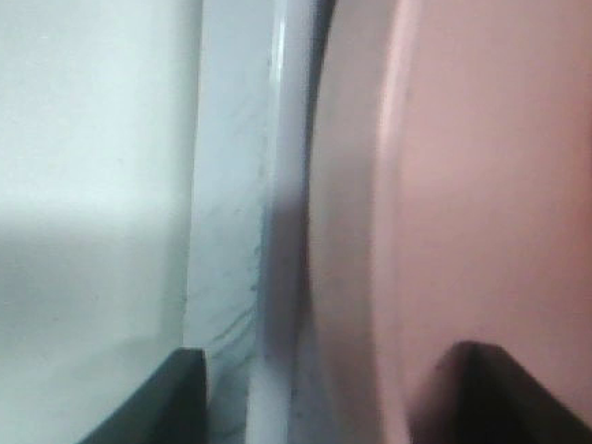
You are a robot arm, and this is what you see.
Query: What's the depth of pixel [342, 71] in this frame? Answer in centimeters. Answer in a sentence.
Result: The range from the camera to pixel [342, 71] is 8.0 cm.
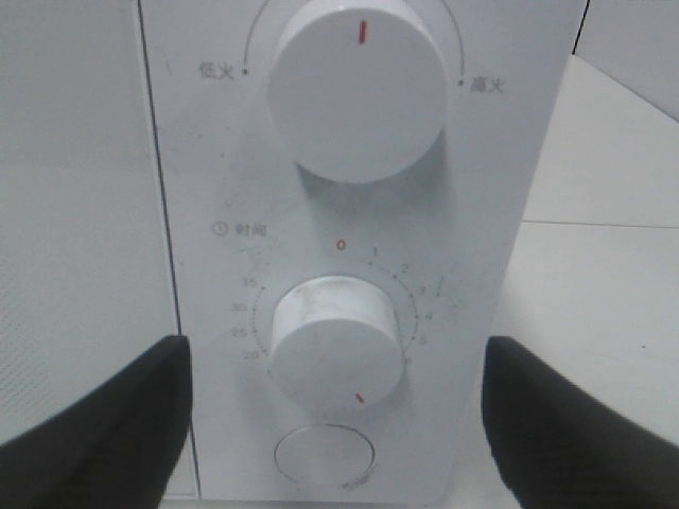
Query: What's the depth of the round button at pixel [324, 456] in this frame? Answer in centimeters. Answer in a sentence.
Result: The range from the camera to the round button at pixel [324, 456] is 19.0 cm.
